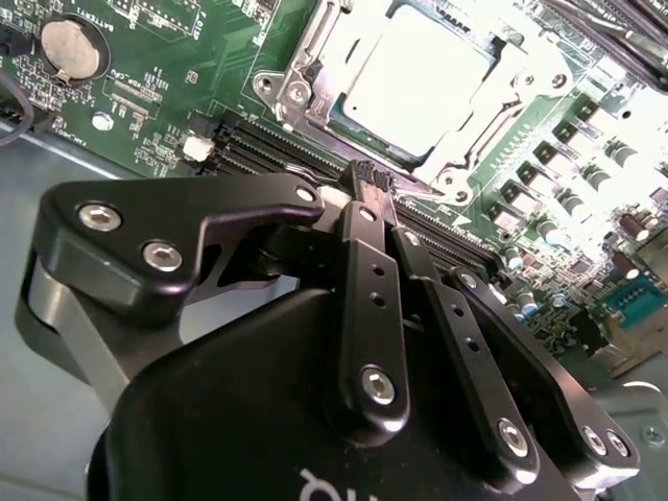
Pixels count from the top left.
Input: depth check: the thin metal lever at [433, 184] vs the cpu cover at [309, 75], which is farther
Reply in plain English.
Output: Of the thin metal lever at [433, 184] and the cpu cover at [309, 75], the more distant from the viewpoint is the thin metal lever.
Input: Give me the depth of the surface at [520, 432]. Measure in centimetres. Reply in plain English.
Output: Looking through the camera, the surface at [520, 432] is about 7.4 centimeters away.
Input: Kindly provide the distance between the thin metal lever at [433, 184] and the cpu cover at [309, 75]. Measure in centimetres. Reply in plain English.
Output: In the real scene, the thin metal lever at [433, 184] and the cpu cover at [309, 75] are separated by 6.6 centimeters, point to point.
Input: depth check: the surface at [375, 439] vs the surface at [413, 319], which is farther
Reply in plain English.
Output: Seen from the camera, of the surface at [375, 439] and the surface at [413, 319] the further one is the surface at [413, 319].
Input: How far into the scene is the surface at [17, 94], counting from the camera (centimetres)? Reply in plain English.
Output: Looking through the camera, the surface at [17, 94] is about 14.7 centimeters away.
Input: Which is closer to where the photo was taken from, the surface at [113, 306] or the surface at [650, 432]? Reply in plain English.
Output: Between the surface at [113, 306] and the surface at [650, 432], the one more in the foreground is the surface at [113, 306].
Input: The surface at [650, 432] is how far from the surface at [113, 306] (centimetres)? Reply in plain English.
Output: The estimated distance from the surface at [650, 432] to the surface at [113, 306] is 20.3 centimeters.
